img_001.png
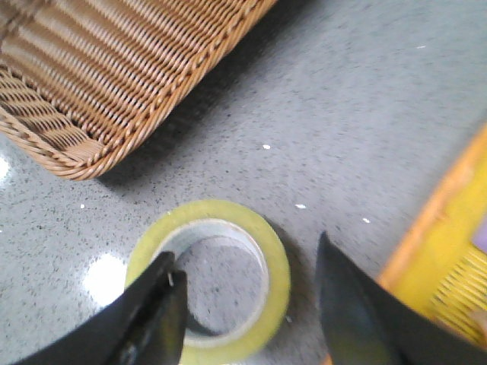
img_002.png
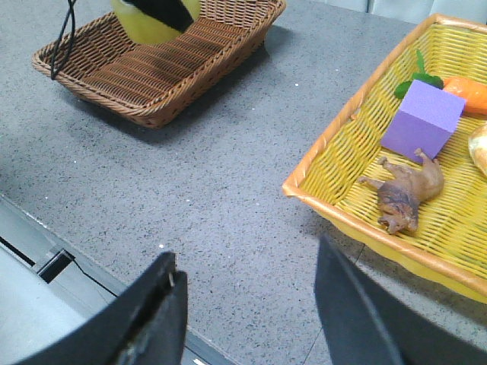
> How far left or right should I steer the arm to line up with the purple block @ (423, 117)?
18.5 cm to the right
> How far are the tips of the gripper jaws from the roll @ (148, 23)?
42.6 cm
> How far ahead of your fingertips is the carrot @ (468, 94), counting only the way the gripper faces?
36.2 cm
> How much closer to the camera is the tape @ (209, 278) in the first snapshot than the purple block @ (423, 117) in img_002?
9.9 cm
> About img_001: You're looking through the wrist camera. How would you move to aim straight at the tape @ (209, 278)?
2.9 cm to the left and 11.0 cm down
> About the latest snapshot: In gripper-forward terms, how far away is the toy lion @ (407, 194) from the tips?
23.6 cm
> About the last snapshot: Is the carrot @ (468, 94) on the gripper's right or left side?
Right
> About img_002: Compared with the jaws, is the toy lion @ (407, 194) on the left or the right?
Right
